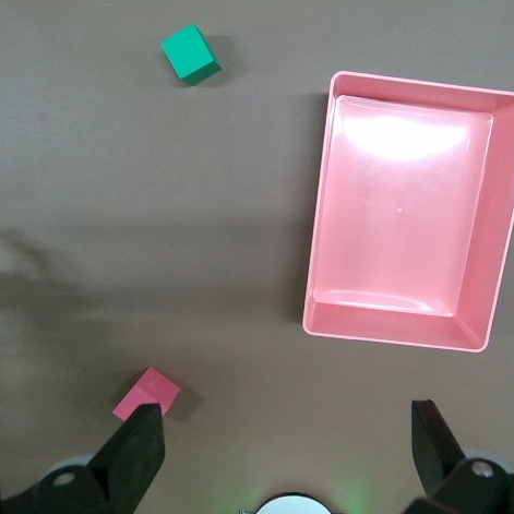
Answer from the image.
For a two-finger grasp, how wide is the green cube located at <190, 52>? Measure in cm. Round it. 5 centimetres
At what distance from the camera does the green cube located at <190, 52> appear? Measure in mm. 528 millimetres
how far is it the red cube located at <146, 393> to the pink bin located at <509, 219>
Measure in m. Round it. 0.56 metres
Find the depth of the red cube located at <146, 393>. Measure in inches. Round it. 25 inches
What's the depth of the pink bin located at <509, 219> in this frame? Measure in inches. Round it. 21 inches
